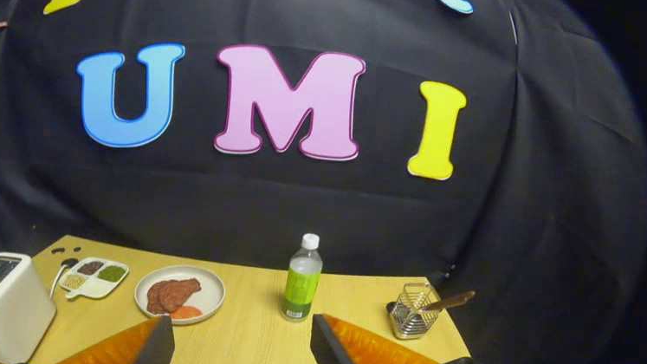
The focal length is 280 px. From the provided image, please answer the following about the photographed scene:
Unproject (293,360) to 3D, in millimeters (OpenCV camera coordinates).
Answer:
(-30, 343, 391)

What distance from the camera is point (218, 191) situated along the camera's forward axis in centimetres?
67.9

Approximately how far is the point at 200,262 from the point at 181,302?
20.4cm

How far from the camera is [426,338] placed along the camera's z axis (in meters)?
0.48

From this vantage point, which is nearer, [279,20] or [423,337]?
[423,337]

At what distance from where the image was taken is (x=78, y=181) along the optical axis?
2.004ft

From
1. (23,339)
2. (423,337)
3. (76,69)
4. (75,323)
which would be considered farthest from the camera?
(76,69)

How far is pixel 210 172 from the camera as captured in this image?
0.67 meters

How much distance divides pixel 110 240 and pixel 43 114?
0.54 metres

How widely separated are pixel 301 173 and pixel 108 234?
62.8 cm

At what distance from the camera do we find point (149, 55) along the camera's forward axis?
563 mm

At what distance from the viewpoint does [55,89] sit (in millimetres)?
525

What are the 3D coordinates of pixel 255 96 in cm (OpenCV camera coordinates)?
(-14.8, -23.5, 63.4)

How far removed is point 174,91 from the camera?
0.60m

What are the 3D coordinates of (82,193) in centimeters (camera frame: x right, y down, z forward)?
(-70.4, 2.1, 62.2)

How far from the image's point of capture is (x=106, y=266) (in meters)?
0.52

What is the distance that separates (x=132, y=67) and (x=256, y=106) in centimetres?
36.3

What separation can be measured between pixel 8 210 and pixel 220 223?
0.86 meters

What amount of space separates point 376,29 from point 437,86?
0.746ft

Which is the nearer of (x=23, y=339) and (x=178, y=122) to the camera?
(x=23, y=339)

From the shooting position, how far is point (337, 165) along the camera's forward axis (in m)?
0.70

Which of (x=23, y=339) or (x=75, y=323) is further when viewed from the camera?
(x=75, y=323)

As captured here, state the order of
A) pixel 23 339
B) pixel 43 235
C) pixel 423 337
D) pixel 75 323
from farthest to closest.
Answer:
pixel 43 235, pixel 423 337, pixel 75 323, pixel 23 339
